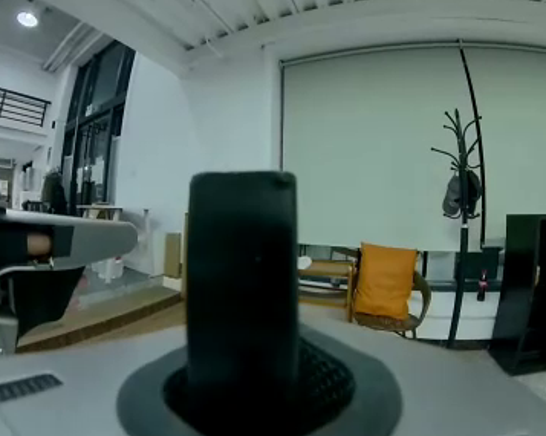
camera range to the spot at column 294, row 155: 2.13 m
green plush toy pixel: not in frame
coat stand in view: YES
